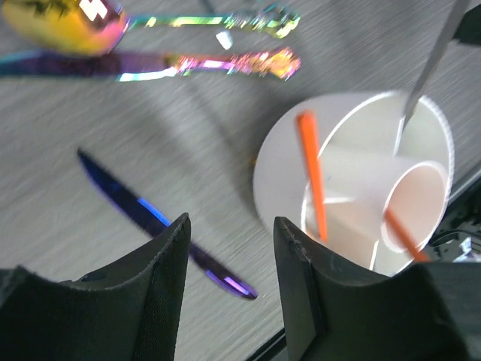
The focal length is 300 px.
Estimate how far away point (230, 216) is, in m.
0.273
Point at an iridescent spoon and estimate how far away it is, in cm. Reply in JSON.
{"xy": [87, 28], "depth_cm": 17.6}
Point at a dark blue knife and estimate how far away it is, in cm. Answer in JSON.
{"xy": [146, 216], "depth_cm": 23.9}
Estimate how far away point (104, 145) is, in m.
0.215
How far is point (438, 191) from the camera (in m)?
0.206
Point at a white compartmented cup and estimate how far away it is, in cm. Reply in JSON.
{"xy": [368, 178], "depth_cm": 19.7}
